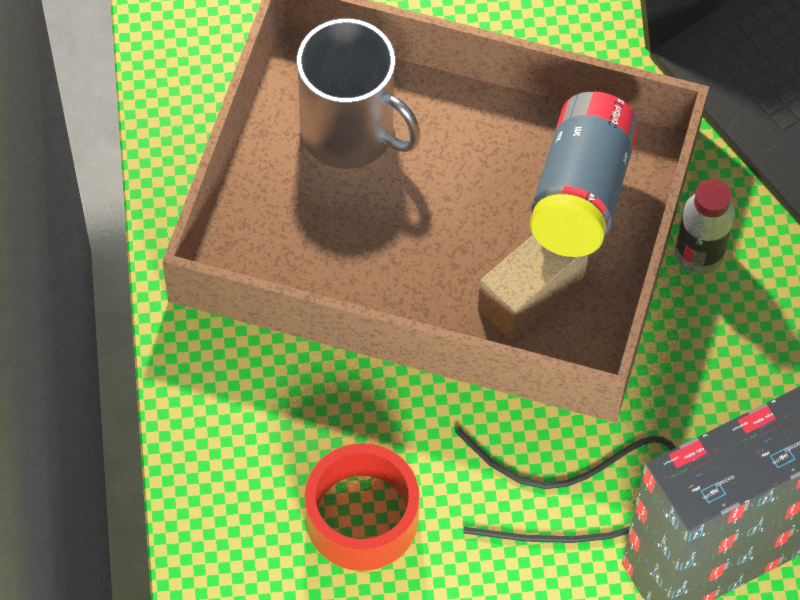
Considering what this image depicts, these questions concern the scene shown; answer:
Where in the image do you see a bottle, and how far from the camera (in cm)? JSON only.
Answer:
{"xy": [705, 228], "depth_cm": 222.8}

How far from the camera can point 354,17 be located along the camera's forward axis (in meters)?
2.348

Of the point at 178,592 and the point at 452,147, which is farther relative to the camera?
the point at 452,147

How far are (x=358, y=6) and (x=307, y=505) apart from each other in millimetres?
468

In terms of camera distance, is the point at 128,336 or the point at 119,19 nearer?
the point at 119,19

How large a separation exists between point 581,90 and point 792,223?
221 mm

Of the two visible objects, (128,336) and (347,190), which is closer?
(347,190)

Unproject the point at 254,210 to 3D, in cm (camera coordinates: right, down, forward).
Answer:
(-12.8, -7.9, 231.6)

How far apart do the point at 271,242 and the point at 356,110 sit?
0.144 m

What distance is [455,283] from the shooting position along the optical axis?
7.499 ft

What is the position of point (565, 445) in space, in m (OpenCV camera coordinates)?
(0.139, 0.123, 2.221)

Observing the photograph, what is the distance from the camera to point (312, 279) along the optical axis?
89.99 inches

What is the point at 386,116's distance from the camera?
2293 mm

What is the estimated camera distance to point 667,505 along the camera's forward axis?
1982mm

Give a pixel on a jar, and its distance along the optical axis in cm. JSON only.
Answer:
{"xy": [583, 174], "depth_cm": 219.7}

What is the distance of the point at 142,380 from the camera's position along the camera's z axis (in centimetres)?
224.4

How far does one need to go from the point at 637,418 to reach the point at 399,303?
22.8 cm

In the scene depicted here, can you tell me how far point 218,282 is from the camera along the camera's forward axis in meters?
2.215

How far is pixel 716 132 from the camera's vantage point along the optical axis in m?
2.361
